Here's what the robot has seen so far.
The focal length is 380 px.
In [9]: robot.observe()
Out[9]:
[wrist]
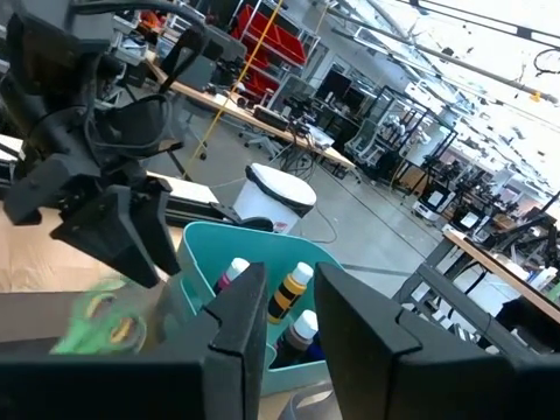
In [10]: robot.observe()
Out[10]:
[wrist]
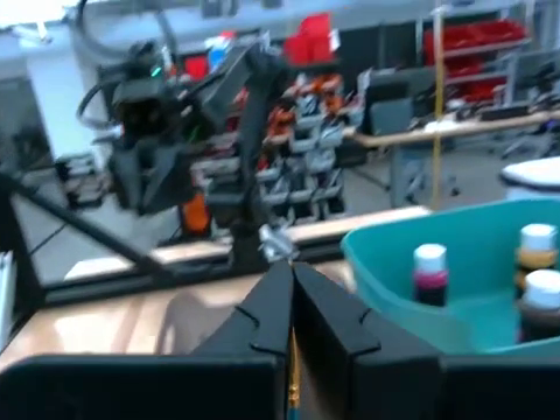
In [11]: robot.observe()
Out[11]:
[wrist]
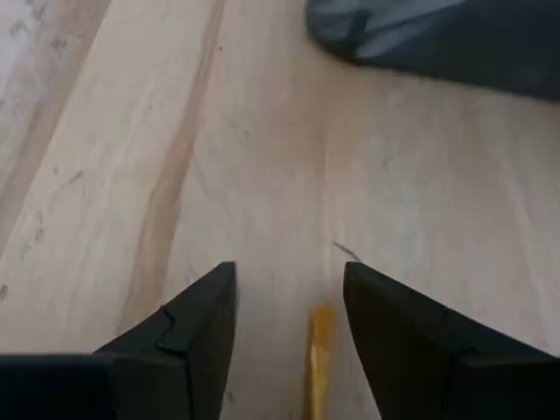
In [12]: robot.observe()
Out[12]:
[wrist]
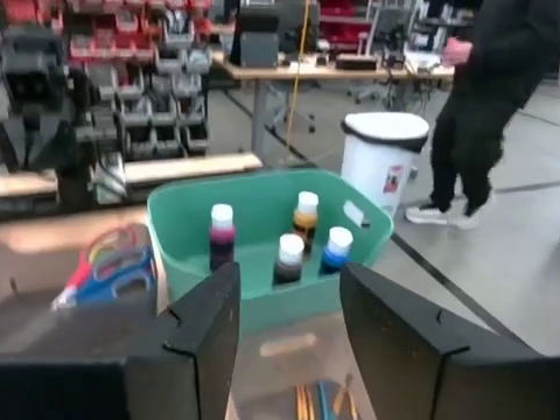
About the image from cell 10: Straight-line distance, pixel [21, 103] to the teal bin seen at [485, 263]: 5.48 m.
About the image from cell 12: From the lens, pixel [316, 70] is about 2.30 m away.
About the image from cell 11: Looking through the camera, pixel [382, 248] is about 0.12 m away.
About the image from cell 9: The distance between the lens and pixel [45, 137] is 0.27 m.
